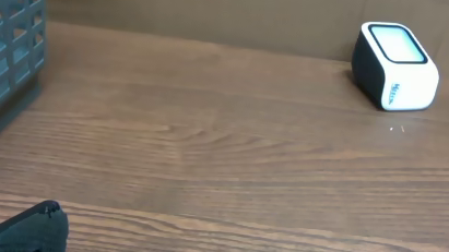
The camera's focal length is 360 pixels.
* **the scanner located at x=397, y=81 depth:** 0.476 m
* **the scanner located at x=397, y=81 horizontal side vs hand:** Right
